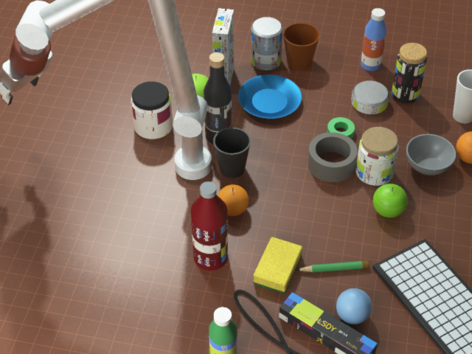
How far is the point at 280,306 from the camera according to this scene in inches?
66.25

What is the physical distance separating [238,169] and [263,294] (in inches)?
12.02

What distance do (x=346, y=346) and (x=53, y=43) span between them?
1101 mm

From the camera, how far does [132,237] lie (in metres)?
1.836

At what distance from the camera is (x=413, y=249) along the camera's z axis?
179.4 cm

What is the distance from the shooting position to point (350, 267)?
1772 millimetres

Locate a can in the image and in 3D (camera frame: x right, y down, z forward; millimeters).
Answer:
[370, 97], at (308, -181, 2058)

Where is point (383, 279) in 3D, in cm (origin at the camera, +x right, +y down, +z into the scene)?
(28.9, 20.1, 175.7)

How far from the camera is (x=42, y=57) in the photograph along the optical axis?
1.696 metres

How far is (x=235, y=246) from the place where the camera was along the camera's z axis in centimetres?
182.1

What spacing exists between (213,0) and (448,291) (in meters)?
1.037

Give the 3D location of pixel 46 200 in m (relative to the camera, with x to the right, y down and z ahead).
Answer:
(-0.400, 0.051, 1.902)

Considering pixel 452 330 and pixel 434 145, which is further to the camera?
pixel 434 145

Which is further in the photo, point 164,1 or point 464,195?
point 464,195

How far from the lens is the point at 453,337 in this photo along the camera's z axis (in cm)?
166.0

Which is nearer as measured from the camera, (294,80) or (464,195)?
(464,195)

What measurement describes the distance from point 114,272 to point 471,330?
693mm

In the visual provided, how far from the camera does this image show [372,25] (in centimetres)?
208.2
